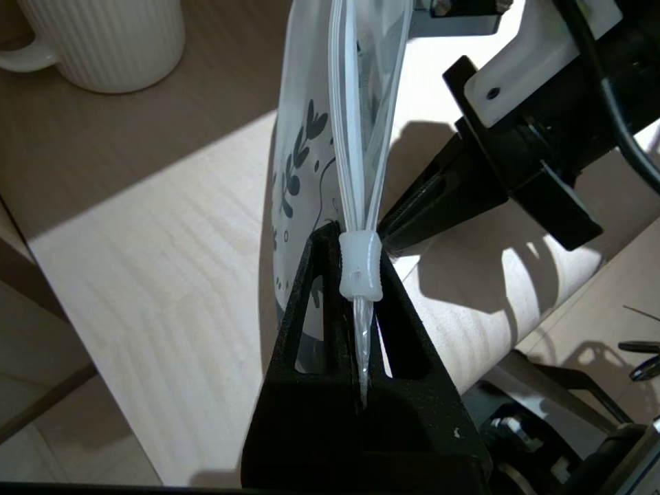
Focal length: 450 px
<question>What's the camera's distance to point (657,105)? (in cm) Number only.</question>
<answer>17.1</answer>
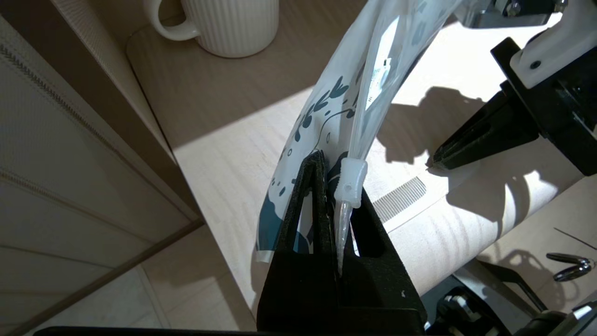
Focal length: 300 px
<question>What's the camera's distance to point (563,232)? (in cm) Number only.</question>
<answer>107.1</answer>
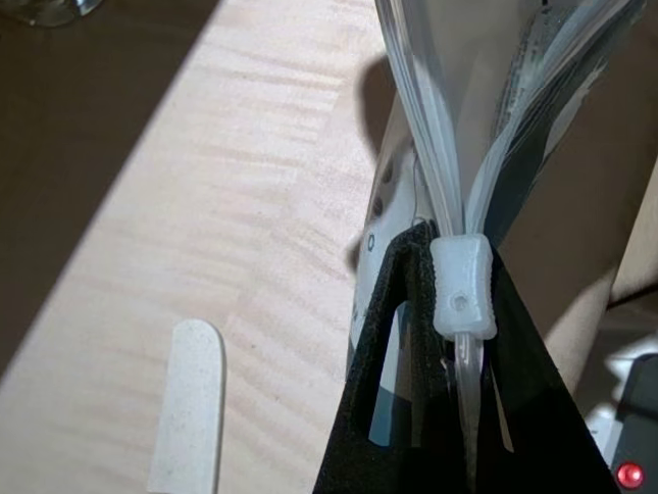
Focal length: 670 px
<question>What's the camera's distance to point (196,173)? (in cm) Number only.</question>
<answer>29.2</answer>
